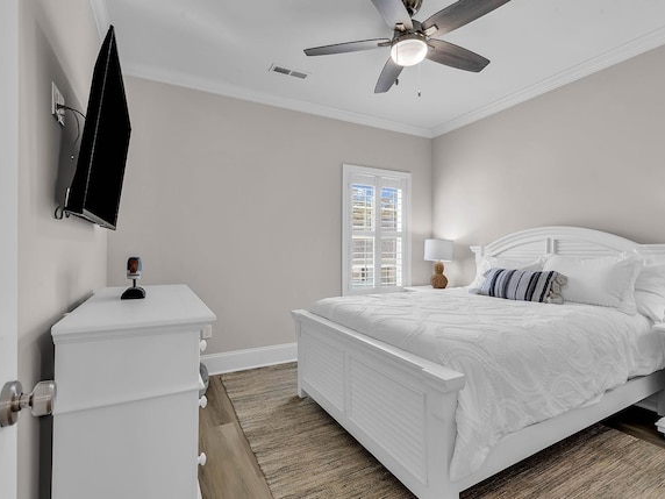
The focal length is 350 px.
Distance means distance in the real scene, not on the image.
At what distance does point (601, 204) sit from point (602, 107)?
83cm

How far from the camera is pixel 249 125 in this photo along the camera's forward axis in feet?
11.9

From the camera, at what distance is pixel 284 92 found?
3.62 metres

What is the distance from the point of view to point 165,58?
9.90 ft

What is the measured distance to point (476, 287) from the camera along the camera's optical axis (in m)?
3.37

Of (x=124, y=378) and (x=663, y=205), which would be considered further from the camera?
(x=663, y=205)

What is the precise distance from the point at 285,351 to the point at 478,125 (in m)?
3.41

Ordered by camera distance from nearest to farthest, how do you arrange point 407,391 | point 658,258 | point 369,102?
point 407,391 → point 658,258 → point 369,102

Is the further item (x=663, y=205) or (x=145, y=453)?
(x=663, y=205)

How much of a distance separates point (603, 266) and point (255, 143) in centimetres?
323

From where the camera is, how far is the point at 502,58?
2.99m

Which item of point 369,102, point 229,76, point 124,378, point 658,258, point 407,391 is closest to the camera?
point 124,378

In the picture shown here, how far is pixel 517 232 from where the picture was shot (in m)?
3.65

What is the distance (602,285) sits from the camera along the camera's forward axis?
8.24ft

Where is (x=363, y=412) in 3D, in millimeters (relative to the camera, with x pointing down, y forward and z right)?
(922, 2003, 176)

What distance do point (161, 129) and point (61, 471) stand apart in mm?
2882

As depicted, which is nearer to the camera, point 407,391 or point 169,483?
point 169,483

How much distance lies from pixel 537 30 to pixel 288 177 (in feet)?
8.15

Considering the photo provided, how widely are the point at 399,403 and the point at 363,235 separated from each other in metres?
2.75

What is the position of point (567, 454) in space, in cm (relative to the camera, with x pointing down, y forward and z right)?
(116, 198, 133)

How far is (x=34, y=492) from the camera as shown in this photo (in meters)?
1.14

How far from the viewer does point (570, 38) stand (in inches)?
107

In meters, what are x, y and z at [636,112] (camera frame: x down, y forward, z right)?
(-1.10, 2.79, 2.43)
